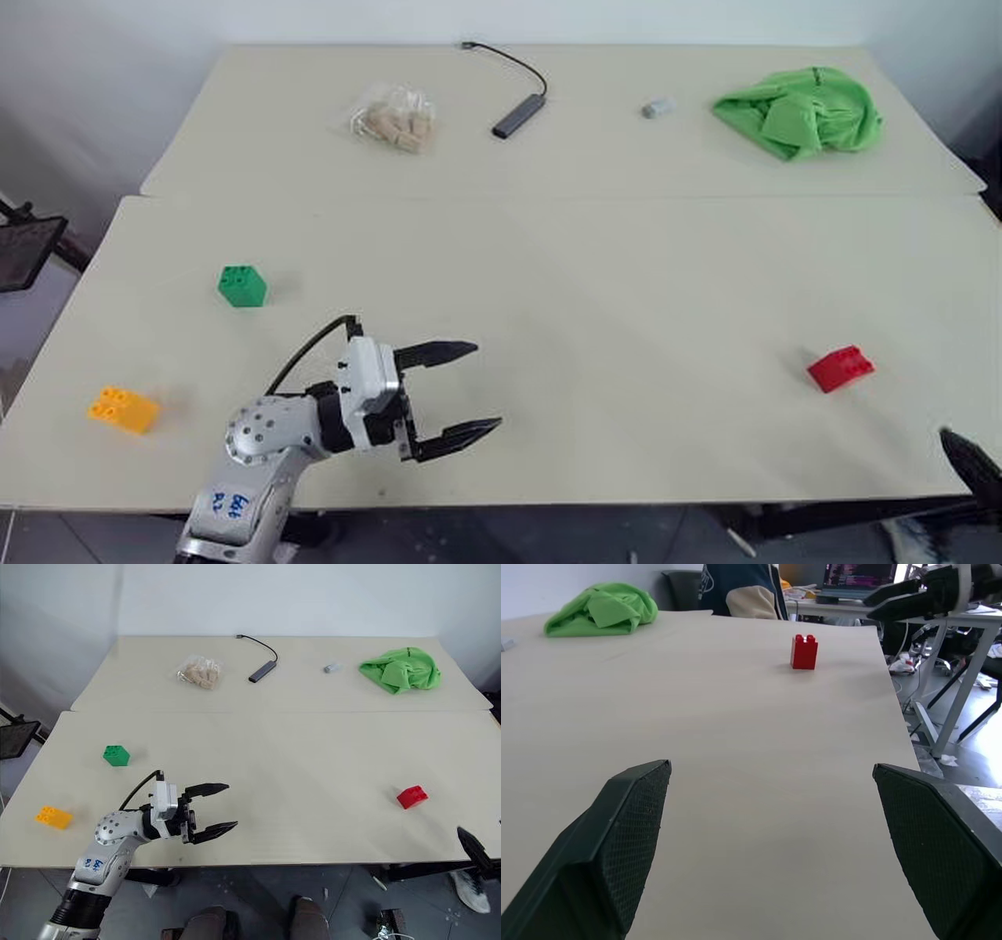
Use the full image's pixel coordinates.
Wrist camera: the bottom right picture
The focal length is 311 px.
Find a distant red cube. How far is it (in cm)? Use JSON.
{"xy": [805, 651], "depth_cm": 41.9}
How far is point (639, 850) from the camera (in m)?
0.074
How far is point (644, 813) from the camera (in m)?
0.078
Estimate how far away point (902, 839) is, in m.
0.084
